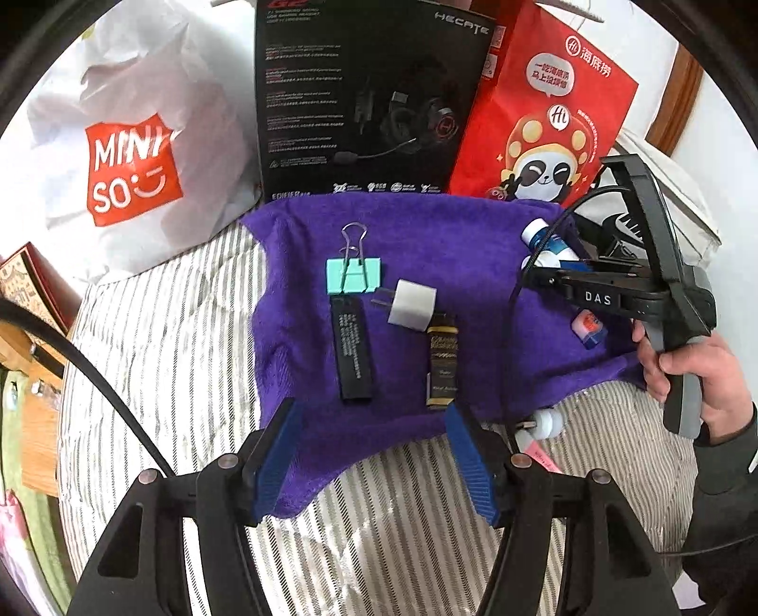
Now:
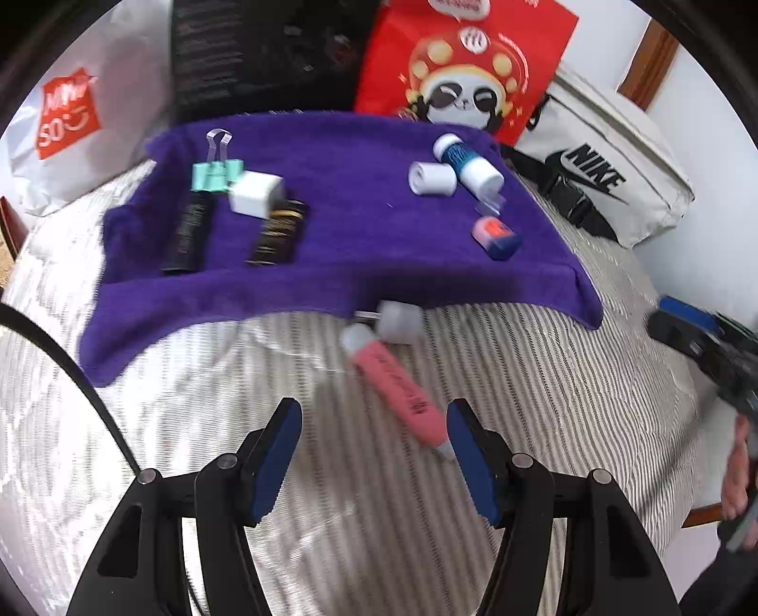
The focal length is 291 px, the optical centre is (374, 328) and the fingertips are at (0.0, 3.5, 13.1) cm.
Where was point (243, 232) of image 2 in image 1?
[404, 347]
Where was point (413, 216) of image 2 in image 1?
[530, 315]
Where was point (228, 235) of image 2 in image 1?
[389, 349]
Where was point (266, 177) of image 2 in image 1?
[422, 289]
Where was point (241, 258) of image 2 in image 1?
[418, 381]
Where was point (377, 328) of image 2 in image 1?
[533, 432]
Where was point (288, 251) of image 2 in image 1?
[457, 371]
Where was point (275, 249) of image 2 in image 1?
[452, 373]
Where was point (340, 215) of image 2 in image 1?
[479, 322]
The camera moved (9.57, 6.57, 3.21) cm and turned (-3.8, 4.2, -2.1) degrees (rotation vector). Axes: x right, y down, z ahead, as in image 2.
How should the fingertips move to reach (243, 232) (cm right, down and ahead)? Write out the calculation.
Match in image 1: (404, 347)
Lens distortion: too large to triangulate
Depth ≈ 17.7 cm
Right of the camera ≈ -9.0 cm
Down from the camera ≈ -6.6 cm
From the fingertips = (right, down, depth) - fingertips = (-9.0, -6.6, 17.7) - (0.0, 3.5, 13.1) = (-9.0, -10.1, 4.6) cm
Between the fingers? no
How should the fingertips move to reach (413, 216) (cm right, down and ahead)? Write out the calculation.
Match in image 1: (530, 315)
Lens distortion: too large to triangulate
Depth ≈ 21.6 cm
Right of the camera ≈ 3.1 cm
Down from the camera ≈ -8.9 cm
From the fingertips = (right, down, depth) - fingertips = (3.1, -8.9, 21.6) - (0.0, 3.5, 13.1) = (3.1, -12.4, 8.5) cm
Between the fingers? no
